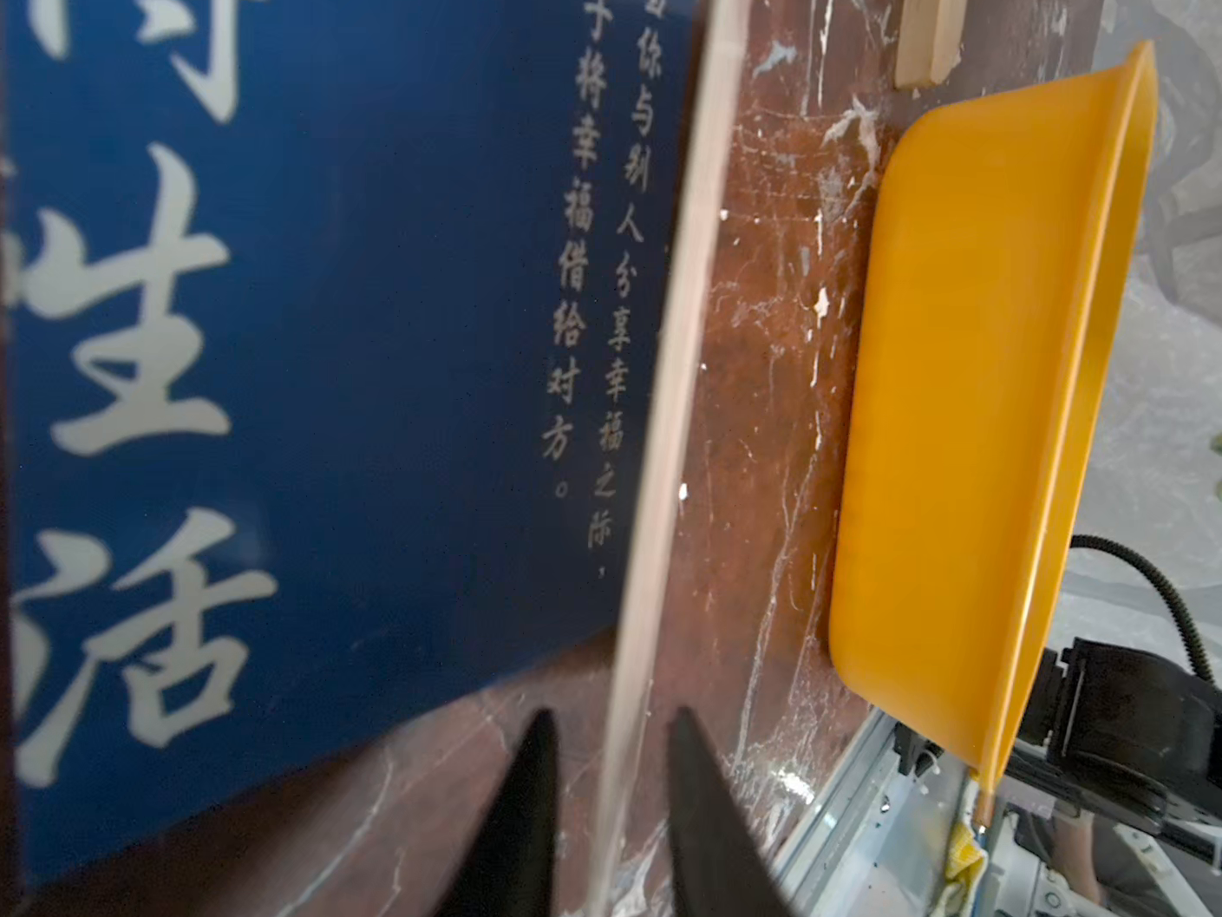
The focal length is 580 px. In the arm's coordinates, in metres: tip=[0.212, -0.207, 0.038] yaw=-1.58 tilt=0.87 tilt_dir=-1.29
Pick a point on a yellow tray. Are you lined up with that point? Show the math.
Yellow tray: pixel (1017, 175)
Going straight down, the gripper lands at: (510, 662)
Gap right in the picture ≈ 0.149 m
Gap up in the picture ≈ 0.090 m
Picture right, in the arm's axes = (cos(yaw), sin(yaw)) = (cos(-1.58), sin(-1.58)) = (-0.009, -1.000)
Picture up, in the arm's axes = (-sin(yaw), cos(yaw)) = (1.000, -0.009)
Move = gap right · picture right + gap up · picture up = 0.149 · (-0.009, -1.000) + 0.090 · (1.000, -0.009) = (0.089, -0.150) m
Goal = tip + move = (0.212, -0.207) + (0.089, -0.150) = (0.301, -0.357) m
Length of the move = √(0.089² + (-0.150)²) = 0.174 m
Lined up (within 0.02 m)? 0.174 ≥ 0.02, so no
